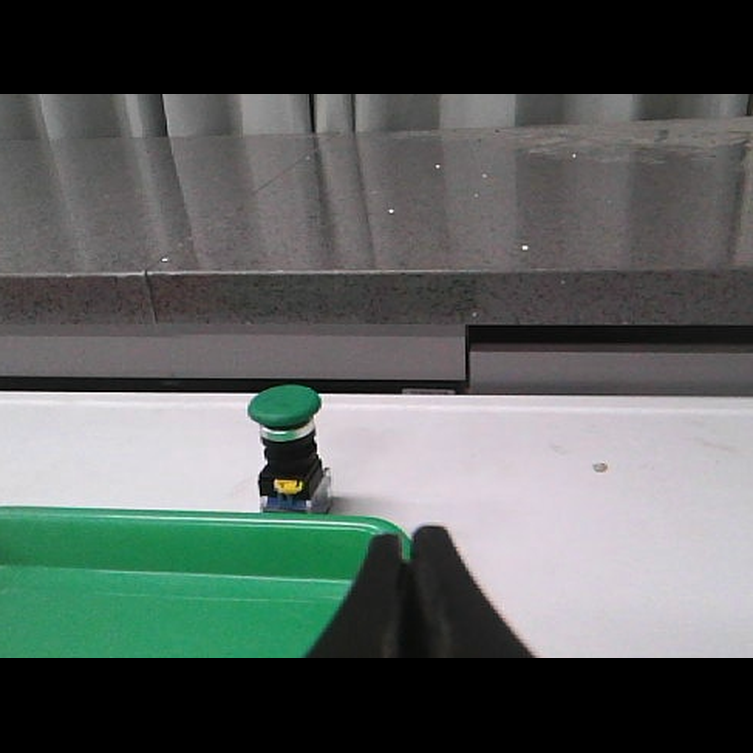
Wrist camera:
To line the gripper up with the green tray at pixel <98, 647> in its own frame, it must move 6.6 inches down.
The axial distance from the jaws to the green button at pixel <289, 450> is 10.3 inches.
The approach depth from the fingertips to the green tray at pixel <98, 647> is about 7.4 inches.
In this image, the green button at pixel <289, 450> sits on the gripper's left.
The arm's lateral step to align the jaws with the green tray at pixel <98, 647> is 5.6 inches left.
